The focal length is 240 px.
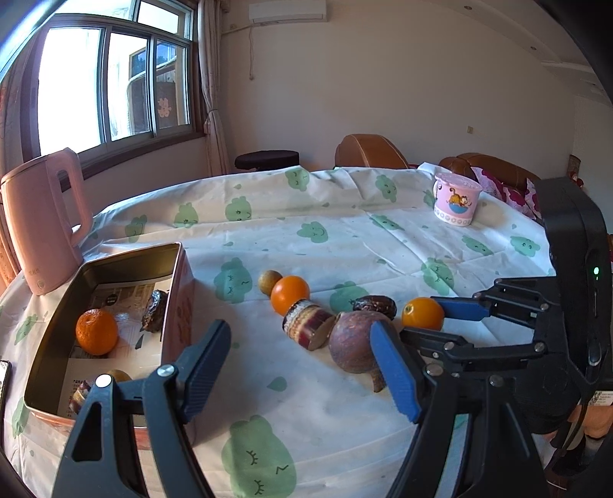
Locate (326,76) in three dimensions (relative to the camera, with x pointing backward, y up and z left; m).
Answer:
(-1.810, 1.872, -0.270)

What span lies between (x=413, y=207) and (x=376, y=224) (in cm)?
13.6

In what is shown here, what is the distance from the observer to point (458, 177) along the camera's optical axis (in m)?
0.379

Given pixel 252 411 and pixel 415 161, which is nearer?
pixel 252 411

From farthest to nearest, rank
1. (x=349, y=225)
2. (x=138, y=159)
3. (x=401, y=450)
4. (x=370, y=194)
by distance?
(x=138, y=159)
(x=370, y=194)
(x=349, y=225)
(x=401, y=450)

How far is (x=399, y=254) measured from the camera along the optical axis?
0.287 metres

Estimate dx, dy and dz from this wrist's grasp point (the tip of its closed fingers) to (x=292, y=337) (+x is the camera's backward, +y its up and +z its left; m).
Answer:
(-0.043, -0.023, 0.005)

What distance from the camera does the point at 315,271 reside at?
26.2 centimetres

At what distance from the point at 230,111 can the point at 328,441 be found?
271.7cm

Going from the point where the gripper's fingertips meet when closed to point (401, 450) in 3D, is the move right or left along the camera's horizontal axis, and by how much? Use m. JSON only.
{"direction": "right", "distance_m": 0.065}

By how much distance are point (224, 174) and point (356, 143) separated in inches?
54.89

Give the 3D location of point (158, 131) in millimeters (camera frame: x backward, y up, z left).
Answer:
(-1348, 1004, 1084)

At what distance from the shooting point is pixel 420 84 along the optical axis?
1.706m

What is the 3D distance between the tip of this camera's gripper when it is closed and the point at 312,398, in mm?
60

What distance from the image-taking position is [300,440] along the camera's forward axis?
0.116m

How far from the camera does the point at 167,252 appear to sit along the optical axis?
0.762 feet

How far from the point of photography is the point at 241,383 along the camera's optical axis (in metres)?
0.151

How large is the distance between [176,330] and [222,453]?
94 mm

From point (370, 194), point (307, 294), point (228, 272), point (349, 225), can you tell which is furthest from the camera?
point (370, 194)

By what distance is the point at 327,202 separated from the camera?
0.397 metres

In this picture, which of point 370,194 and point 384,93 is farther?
point 384,93

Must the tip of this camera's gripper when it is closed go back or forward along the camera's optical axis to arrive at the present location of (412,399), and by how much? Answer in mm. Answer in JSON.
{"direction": "back", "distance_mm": 68}

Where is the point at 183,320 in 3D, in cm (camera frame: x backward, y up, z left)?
(-17.4, -4.8, 9.7)

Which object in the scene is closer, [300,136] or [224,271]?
[224,271]

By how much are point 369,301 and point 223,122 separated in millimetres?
2524

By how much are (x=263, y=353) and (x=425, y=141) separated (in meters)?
2.751

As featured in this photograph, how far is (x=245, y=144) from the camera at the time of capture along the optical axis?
226.8 cm
